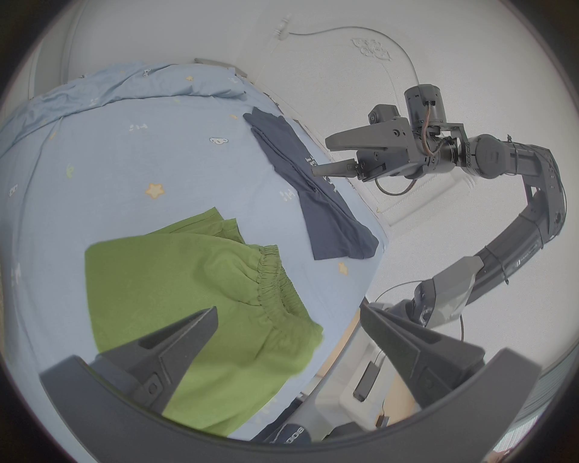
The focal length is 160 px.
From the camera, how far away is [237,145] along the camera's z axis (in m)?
0.409

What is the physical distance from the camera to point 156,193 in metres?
0.227

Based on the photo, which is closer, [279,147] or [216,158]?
[216,158]

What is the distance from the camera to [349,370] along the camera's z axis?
0.750 ft

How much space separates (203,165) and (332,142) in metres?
0.308

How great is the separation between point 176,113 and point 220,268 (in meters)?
0.511

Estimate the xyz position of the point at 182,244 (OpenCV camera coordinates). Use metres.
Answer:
(-0.131, 0.015, 0.170)

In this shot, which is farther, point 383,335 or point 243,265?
point 243,265

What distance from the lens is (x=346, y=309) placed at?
12.83 inches

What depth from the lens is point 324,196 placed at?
0.469 metres

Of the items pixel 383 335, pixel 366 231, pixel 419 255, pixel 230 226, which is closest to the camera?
pixel 383 335

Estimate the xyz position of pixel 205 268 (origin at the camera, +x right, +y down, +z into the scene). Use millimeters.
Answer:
(-102, 44, 174)

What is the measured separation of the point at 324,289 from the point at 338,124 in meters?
0.740

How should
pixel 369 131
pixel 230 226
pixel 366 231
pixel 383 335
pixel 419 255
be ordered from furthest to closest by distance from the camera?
pixel 419 255 > pixel 366 231 > pixel 230 226 > pixel 369 131 > pixel 383 335

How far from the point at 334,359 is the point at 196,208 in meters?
0.388

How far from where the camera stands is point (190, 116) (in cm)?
36.6

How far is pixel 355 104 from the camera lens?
555mm

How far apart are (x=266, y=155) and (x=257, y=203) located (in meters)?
0.205

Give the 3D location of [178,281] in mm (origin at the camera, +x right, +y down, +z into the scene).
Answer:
(-130, 59, 155)

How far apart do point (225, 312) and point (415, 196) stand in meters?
0.751

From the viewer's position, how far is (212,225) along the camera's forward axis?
0.774ft

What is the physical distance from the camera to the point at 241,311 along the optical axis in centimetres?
19.2

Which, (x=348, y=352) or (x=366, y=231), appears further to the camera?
(x=366, y=231)
